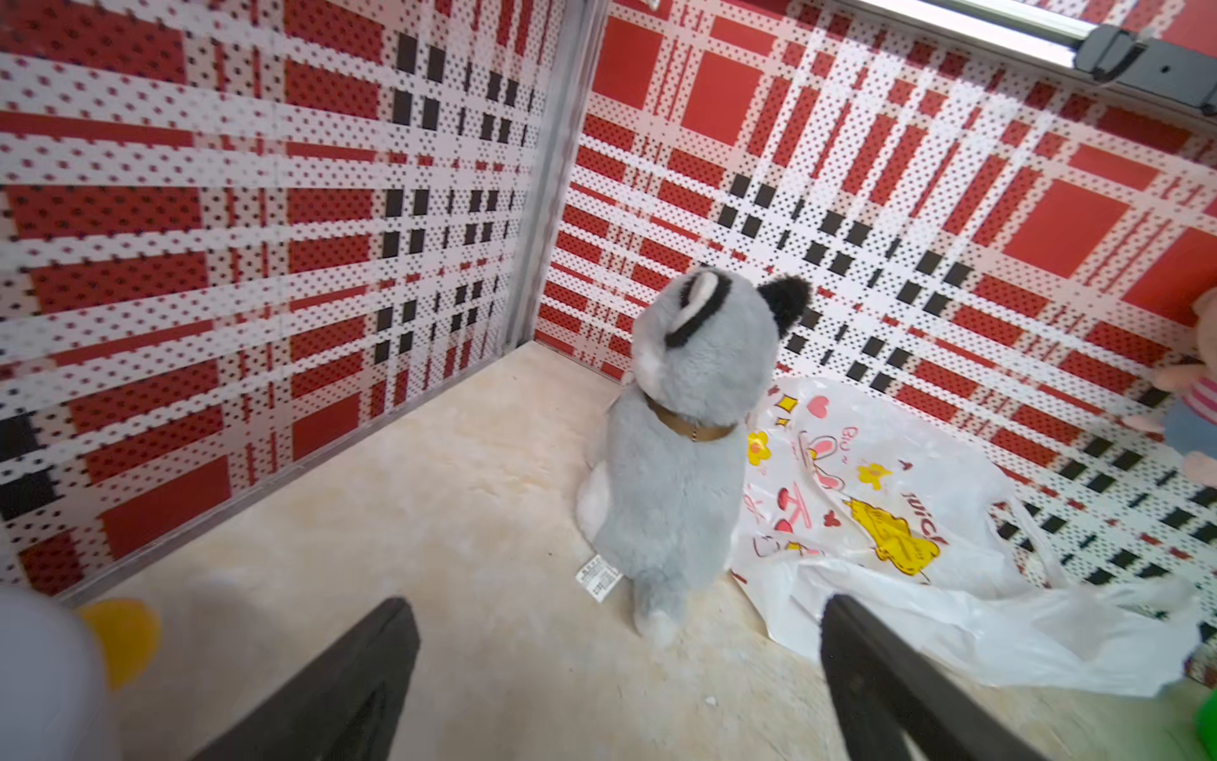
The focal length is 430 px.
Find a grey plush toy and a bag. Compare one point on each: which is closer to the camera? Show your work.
Grey plush toy: at (656, 508), depth ~ 29.9 cm
Bag: at (872, 498), depth ~ 43.4 cm
Compare the depths: 29.9 < 43.4
Answer: grey plush toy
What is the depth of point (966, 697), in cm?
6.7
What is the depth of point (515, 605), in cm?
28.4
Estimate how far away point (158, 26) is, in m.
0.192
